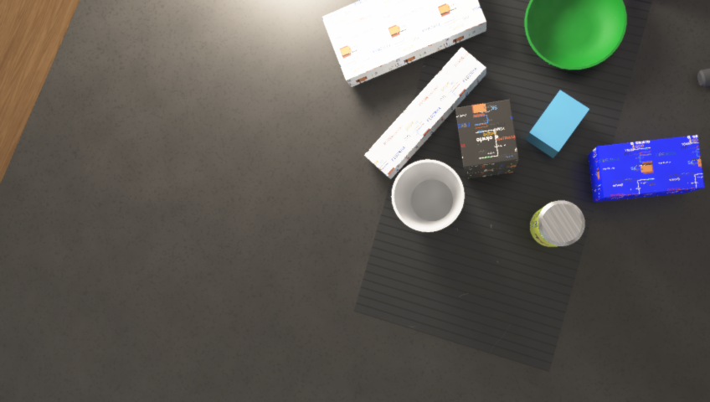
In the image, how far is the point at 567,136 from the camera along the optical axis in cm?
89.3

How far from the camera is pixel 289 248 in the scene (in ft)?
3.31

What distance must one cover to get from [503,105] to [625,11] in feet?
0.78

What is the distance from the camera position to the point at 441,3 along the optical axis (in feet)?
3.13

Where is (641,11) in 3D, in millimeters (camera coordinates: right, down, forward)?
(384, -254, 949)

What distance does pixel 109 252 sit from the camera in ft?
3.46

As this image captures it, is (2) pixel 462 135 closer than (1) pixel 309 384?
Yes

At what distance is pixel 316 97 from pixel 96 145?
345 mm

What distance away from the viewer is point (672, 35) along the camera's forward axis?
941 millimetres

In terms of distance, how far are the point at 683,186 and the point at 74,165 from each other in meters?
0.85

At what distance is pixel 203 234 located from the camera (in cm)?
103.2

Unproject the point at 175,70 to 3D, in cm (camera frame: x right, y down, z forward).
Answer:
(-26.8, -19.4, 105.7)

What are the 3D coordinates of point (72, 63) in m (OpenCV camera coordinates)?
(-0.433, -0.211, 1.087)

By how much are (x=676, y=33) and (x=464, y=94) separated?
291 mm

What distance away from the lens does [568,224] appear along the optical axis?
32.16 inches

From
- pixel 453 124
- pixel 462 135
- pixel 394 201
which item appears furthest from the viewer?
pixel 453 124

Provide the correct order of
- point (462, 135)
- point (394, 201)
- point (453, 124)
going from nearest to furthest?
point (462, 135), point (394, 201), point (453, 124)

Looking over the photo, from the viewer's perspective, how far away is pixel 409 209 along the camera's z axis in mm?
956

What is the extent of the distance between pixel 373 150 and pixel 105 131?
419 mm

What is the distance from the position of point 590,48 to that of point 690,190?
0.746 ft

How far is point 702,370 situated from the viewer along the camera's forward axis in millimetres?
907

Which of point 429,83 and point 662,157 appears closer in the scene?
point 662,157
